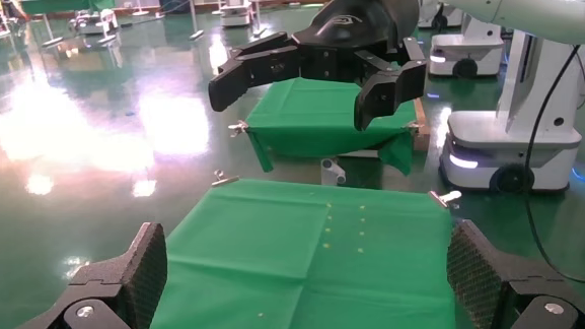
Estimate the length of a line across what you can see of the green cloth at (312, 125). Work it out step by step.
Physical size ~ 52.2 cm
Edge pixels: (247, 124), (406, 128)
Apparent size = sqrt((406 - 247)**2 + (128 - 124)**2) = 159 px
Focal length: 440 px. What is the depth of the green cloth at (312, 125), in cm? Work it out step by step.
Distance from the camera = focal length * physical size / apparent size = 440 * 52.2 / 159 = 144.5 cm
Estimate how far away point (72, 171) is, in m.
2.517
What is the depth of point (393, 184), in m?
2.157
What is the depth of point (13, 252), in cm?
191.3
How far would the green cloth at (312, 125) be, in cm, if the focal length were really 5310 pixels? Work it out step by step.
Distance from the camera = focal length * physical size / apparent size = 5310 * 52.2 / 159 = 1743.3 cm
